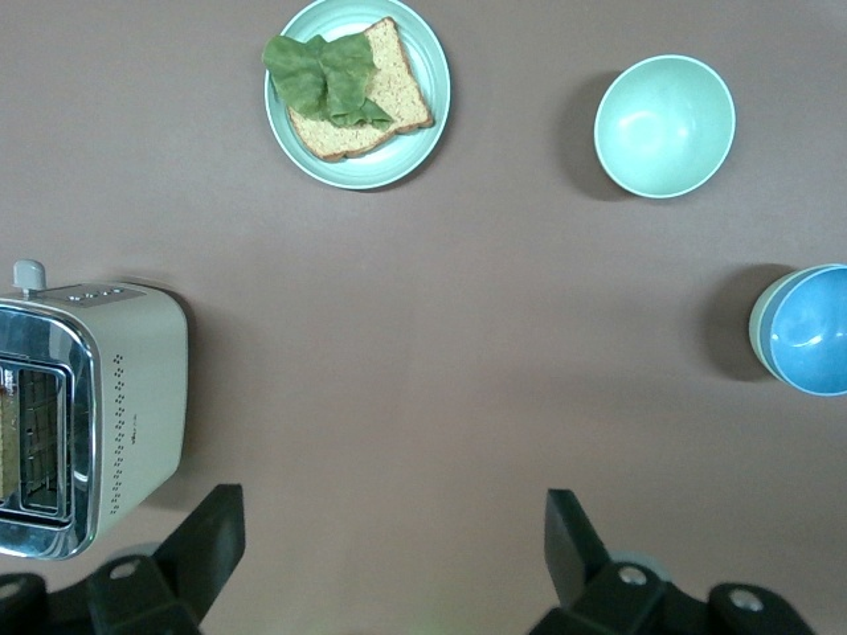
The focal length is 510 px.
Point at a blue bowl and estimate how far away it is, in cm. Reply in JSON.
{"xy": [810, 331], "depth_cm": 56.1}
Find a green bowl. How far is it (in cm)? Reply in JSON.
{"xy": [756, 347], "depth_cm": 54.1}
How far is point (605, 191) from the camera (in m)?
0.566
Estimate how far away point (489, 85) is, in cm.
55.4
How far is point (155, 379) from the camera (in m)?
0.543
